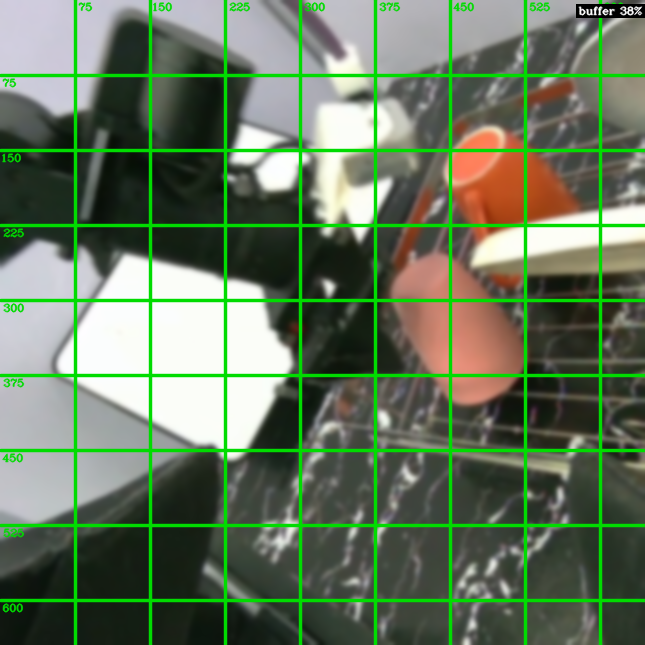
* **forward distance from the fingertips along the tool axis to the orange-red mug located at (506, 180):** 336mm
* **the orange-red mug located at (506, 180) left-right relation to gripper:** Right
